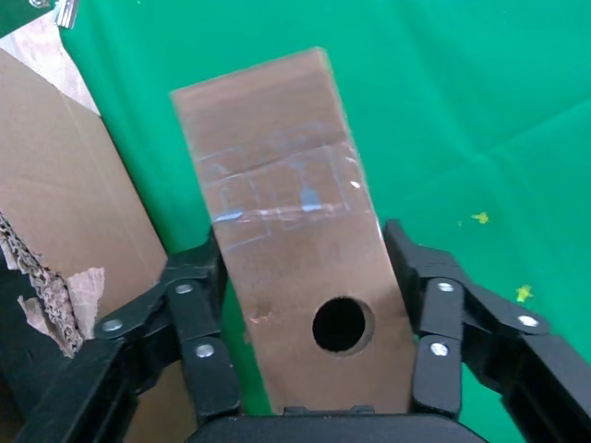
Which of the spot at x=528, y=194 and the spot at x=293, y=286 is at the front, depth-wise? Return JSON.
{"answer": "spot at x=293, y=286"}
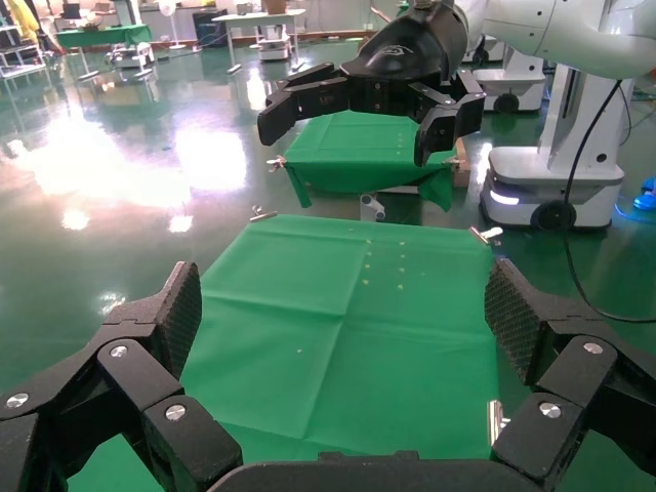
Which of the spot at x=569, y=87 and the spot at x=237, y=97 is at the front, depth-wise? Return JSON.
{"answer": "spot at x=569, y=87"}
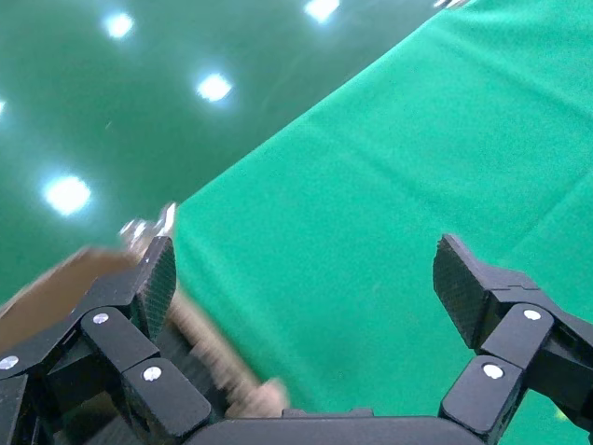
Which of the spot at x=111, y=27 and the spot at x=461, y=215 is at the front, depth-wise? Return JSON.
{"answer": "spot at x=461, y=215"}
